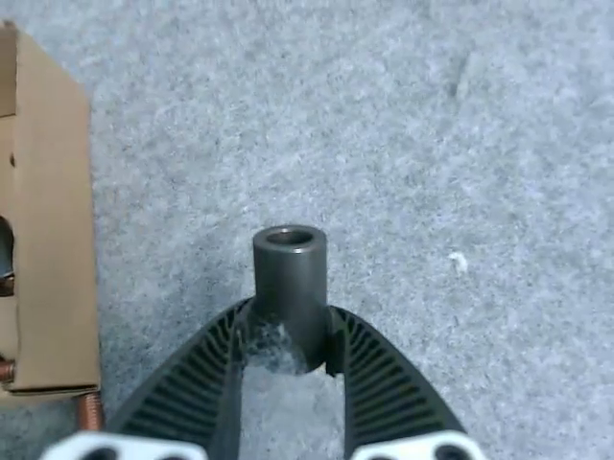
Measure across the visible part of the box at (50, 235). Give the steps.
Real size ≈ 14.3 cm
Edge pixels: (50, 57), (50, 399)
Size in the image = 399 − 57 = 342 px
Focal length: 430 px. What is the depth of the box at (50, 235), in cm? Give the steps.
Distance = focal length × real size / size in the image = 430 × 14.3 / 342 = 18.0 cm
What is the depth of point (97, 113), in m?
0.22
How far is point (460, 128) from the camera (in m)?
0.20
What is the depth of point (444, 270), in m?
0.18
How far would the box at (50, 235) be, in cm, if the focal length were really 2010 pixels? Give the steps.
Distance = focal length × real size / size in the image = 2010 × 14.3 / 342 = 84.0 cm
